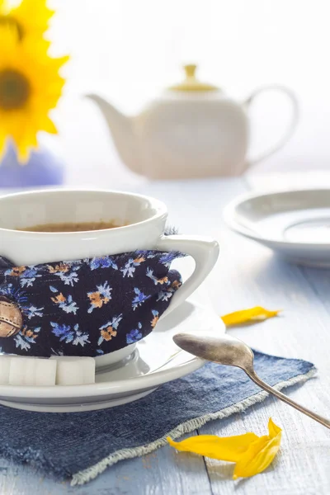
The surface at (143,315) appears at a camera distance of 54 cm.
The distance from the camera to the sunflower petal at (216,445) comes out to 49 cm.
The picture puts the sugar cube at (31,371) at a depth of 51 cm.
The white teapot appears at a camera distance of 117 cm.
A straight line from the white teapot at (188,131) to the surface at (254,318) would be 54 cm long.
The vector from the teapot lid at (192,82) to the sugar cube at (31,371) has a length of 72 cm.
